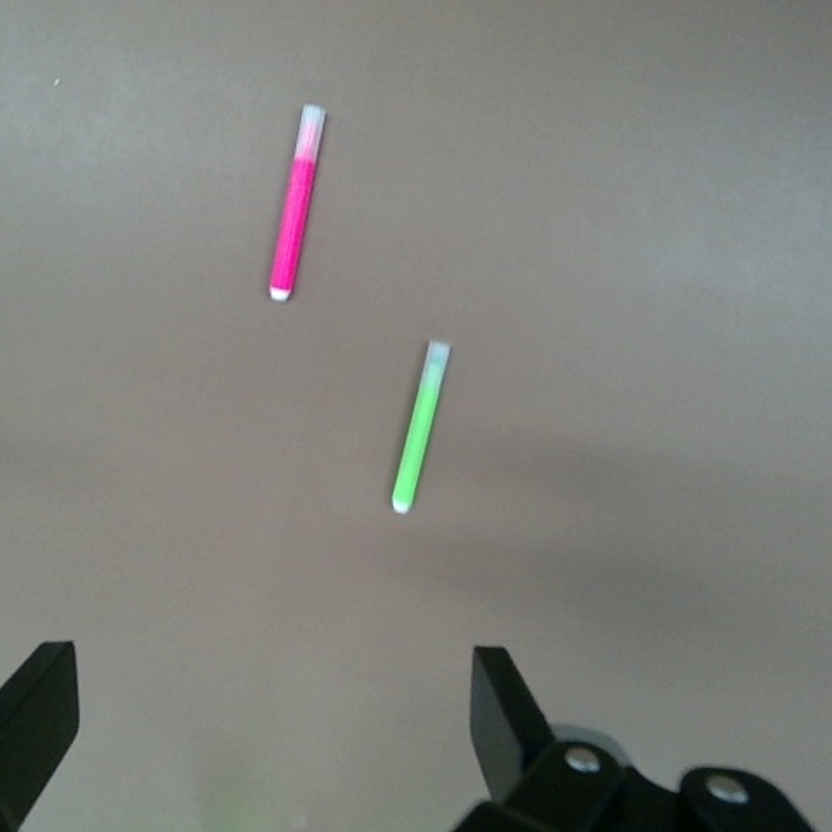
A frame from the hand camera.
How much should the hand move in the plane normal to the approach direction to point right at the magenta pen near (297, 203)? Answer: 0.7 centimetres left; 17.5 centimetres up
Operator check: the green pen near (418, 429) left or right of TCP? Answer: right
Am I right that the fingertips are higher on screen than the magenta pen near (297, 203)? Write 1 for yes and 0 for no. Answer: 0
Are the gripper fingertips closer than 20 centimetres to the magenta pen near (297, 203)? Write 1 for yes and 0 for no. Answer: 0
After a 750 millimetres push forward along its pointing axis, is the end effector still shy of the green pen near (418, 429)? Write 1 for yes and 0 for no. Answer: 0
